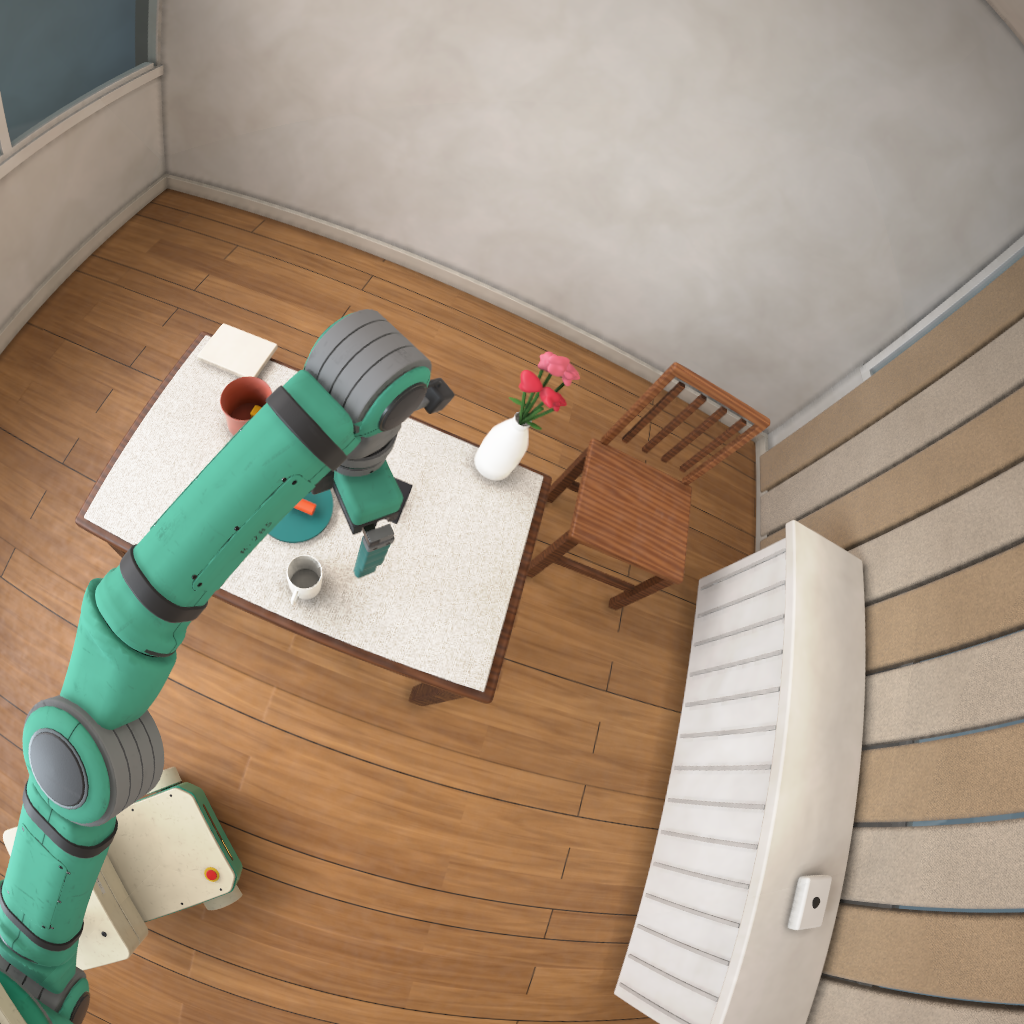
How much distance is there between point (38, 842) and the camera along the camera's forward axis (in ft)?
0.810

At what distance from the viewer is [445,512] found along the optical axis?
1232 millimetres

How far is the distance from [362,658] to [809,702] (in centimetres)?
137.2

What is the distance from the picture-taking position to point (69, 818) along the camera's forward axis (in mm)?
250

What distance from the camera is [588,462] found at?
1825 millimetres

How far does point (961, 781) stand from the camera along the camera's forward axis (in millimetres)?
1024

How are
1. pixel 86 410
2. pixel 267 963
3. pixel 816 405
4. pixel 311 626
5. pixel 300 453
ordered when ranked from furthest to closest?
pixel 816 405, pixel 86 410, pixel 267 963, pixel 311 626, pixel 300 453

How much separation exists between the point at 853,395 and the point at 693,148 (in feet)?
4.682

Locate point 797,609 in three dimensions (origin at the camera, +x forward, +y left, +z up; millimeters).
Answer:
(1559, -960, -328)

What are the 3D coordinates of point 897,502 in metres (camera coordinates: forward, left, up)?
(1.745, -1.585, 0.039)

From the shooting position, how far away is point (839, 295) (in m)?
1.985

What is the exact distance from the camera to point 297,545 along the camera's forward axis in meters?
1.074

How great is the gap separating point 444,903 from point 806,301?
2.952 metres

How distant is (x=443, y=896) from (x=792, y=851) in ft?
3.828

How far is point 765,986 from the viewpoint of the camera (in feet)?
3.210

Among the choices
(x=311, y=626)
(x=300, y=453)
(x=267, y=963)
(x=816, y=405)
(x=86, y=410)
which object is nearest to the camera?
(x=300, y=453)

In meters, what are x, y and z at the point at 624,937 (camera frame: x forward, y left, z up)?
(1.580, -0.452, -1.711)

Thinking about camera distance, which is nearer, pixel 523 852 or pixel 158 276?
pixel 523 852

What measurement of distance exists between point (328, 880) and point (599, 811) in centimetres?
104.1

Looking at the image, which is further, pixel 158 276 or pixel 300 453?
pixel 158 276

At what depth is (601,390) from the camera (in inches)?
104.27

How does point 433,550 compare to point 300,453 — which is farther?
point 433,550

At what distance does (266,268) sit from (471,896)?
9.491 feet
